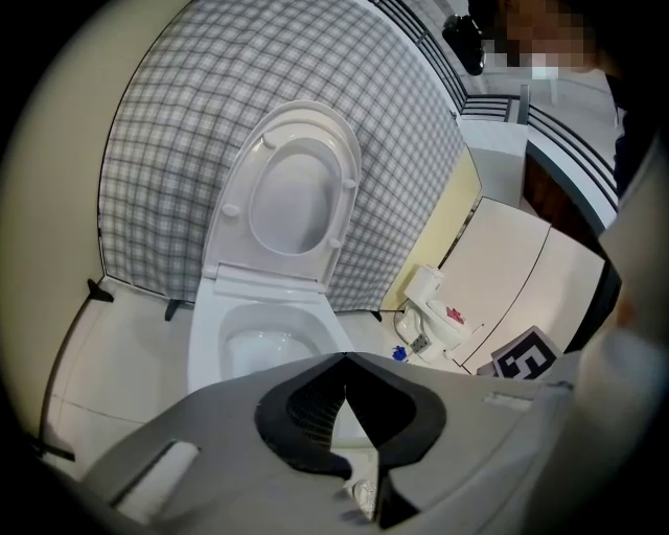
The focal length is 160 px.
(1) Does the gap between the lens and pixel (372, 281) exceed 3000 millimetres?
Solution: No
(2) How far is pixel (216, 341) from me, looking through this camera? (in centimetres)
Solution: 23 centimetres from the camera.
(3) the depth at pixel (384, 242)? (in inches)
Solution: Close to 40 inches.
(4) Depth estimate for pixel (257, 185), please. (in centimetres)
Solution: Maybe 31 centimetres.
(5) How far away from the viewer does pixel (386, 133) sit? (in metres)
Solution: Roughly 0.61 metres from the viewpoint.
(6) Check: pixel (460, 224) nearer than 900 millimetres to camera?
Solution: No
